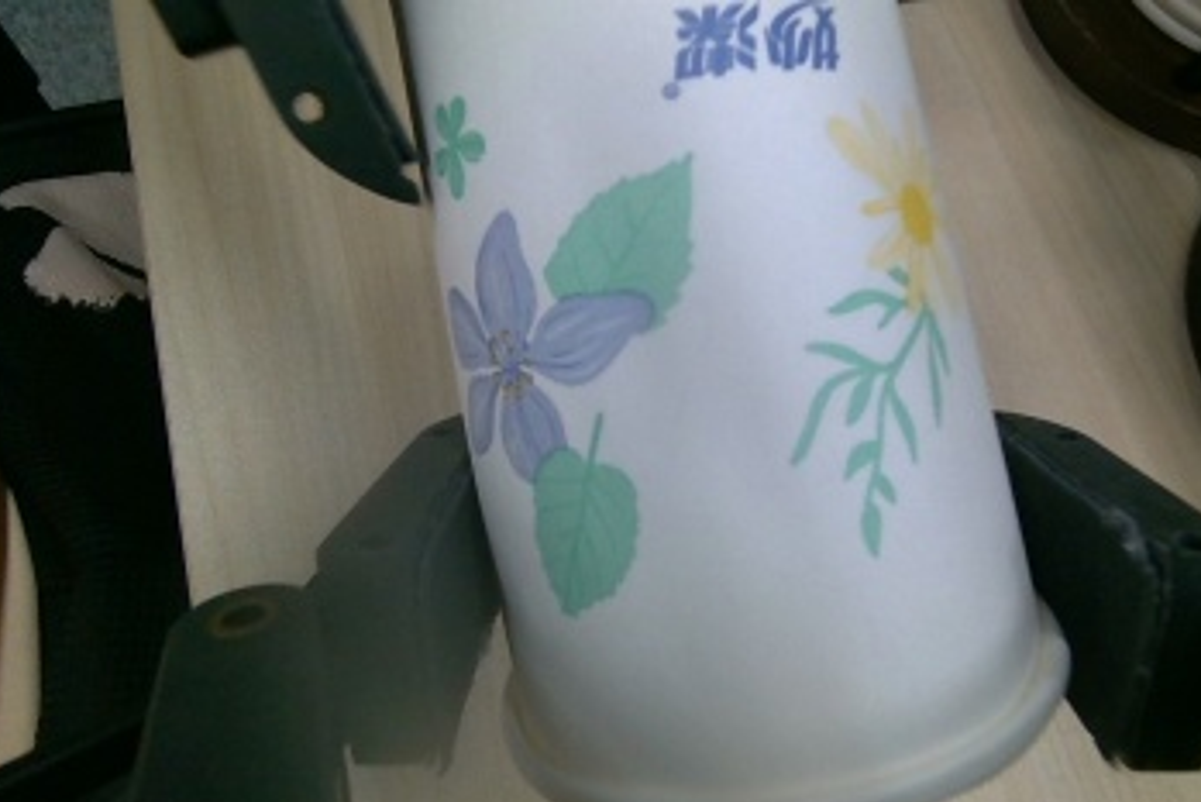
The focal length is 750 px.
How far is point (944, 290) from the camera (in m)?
0.061
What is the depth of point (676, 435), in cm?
5.4
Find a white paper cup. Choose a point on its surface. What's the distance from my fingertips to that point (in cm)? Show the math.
Where the fingertips would meet: pixel (735, 456), depth ≈ 11.2 cm
White paper cup: pixel (793, 659), depth ≈ 5.4 cm
Forward = object depth − fingertip depth = 5.4 − 11.2 = -5.8 cm
Right of the fingertips ≈ 0.0 cm
Down from the fingertips ≈ 1.1 cm
Total distance = √(forward² + right² + down²) = √((-5.8)² + 0.0² + 1.1²) = 5.9 cm
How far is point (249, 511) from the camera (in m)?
0.143
